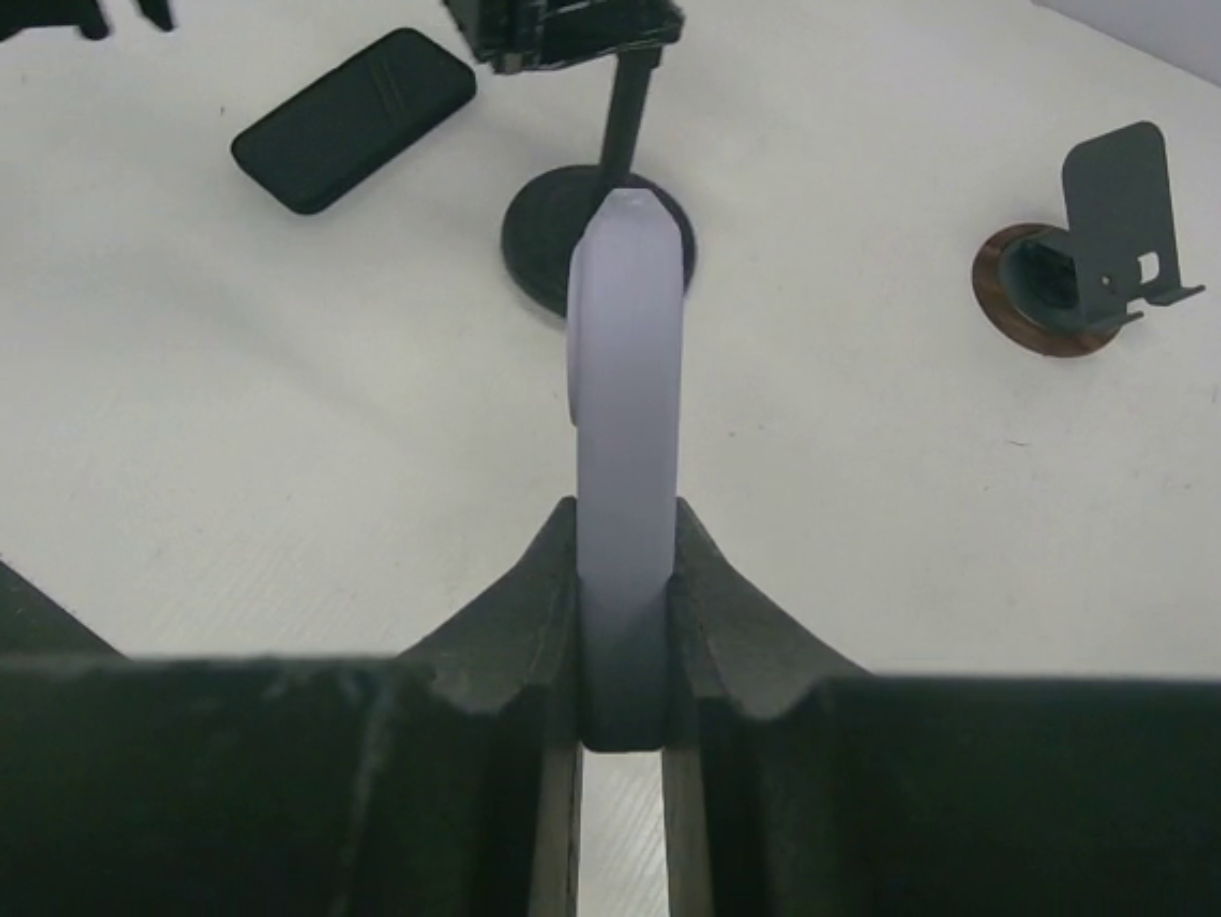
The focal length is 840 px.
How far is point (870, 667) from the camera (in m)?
0.417
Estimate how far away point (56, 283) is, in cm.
46.8
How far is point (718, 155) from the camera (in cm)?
53.9
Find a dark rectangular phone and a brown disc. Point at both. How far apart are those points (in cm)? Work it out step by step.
Dark rectangular phone: pixel (403, 86), depth ≈ 53.3 cm
Brown disc: pixel (1050, 343), depth ≈ 49.0 cm
Offset in the image plane ≈ 42.7 cm
Depth offset = 53.3 - 49.0 = 4.3 cm
Distance = √(offset in the image plane² + depth offset²) = √(42.7² + 4.3²) = 42.9 cm
